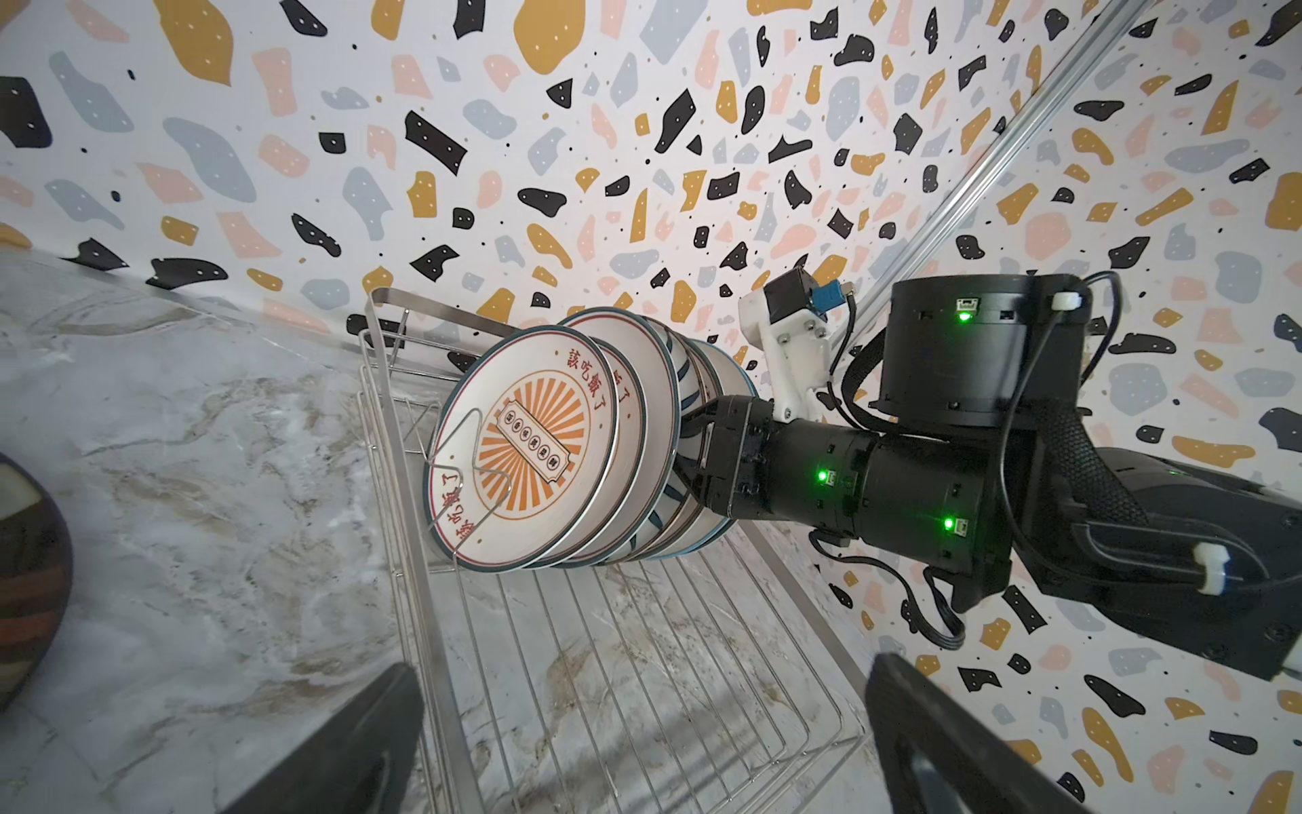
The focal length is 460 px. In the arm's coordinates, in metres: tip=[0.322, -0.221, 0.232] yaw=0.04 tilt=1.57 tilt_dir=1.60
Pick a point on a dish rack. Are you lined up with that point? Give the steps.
Dish rack: pixel (630, 688)
Where the gripper would land, going straight down: below the picture
Offset right in the picture ≈ 0.131 m
Offset up in the picture ≈ 0.171 m
Picture right, in the arm's axes = (cos(yaw), sin(yaw)) = (cos(0.04), sin(0.04)) = (0.999, 0.040)
Picture up, in the arm's axes = (-sin(yaw), cos(yaw)) = (-0.040, 0.999)
Move = offset right × picture right + offset up × picture up = 0.131 × (0.999, 0.040) + 0.171 × (-0.040, 0.999) = (0.124, 0.176) m
Target = tip + move = (0.322, -0.221) + (0.124, 0.176) = (0.446, -0.045) m
Distance to move = √(0.124² + 0.176²) = 0.215 m
Lined up (within 0.02 m)? 0.215 ≥ 0.02, so no
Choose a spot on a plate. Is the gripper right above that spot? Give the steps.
Plate: pixel (526, 422)
Where the gripper would land, going straight down: below the picture
Offset right in the picture ≈ -0.035 m
Offset up in the picture ≈ 0.255 m
Picture right, in the arm's axes = (cos(yaw), sin(yaw)) = (cos(0.04), sin(0.04)) = (0.999, 0.040)
Picture up, in the arm's axes = (-sin(yaw), cos(yaw)) = (-0.040, 0.999)
Move = offset right × picture right + offset up × picture up = -0.035 × (0.999, 0.040) + 0.255 × (-0.040, 0.999) = (-0.045, 0.253) m
Target = tip + move = (0.322, -0.221) + (-0.045, 0.253) = (0.277, 0.032) m
Distance to move = √((-0.045)² + 0.253²) = 0.257 m
Lined up (within 0.02 m)? 0.257 ≥ 0.02, so no
